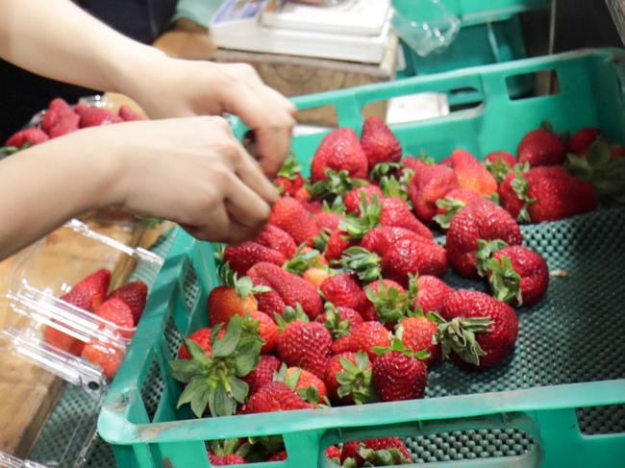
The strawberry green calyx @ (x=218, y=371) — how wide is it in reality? 5.6cm
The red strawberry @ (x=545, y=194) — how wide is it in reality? 3.7cm
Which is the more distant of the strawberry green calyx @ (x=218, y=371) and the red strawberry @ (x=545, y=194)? the red strawberry
